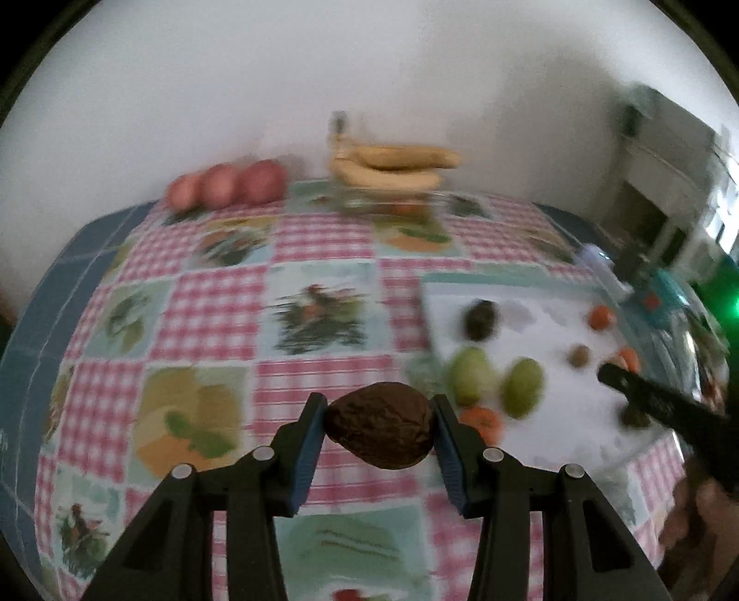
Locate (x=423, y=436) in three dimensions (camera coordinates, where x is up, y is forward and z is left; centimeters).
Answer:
(-3.9, 9.4, -1.7)

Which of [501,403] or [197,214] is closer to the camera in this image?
[501,403]

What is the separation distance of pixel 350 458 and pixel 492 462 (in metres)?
0.150

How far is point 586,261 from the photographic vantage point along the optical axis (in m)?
0.409

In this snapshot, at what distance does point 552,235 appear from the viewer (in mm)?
453

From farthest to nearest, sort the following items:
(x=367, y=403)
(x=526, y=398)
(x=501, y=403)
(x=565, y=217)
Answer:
(x=565, y=217) → (x=501, y=403) → (x=526, y=398) → (x=367, y=403)

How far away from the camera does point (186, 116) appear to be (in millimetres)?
329

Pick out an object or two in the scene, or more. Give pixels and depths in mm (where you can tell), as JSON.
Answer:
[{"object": "white tray", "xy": [550, 370]}, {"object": "dark brown avocado", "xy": [380, 430], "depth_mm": 93}]

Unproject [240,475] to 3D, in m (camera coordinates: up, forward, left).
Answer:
(-0.039, 0.061, 0.035)

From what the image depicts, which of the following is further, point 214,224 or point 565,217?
point 565,217

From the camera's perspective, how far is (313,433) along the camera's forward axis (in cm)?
8.9

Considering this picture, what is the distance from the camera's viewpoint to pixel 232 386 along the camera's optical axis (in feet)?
0.717

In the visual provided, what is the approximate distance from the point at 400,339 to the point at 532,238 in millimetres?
340

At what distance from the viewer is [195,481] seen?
57 millimetres

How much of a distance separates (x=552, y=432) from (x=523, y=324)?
12.7 centimetres

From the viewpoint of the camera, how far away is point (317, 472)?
18.4 cm

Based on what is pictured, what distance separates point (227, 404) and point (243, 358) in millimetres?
46

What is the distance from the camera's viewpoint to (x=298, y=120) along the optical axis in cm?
39.1
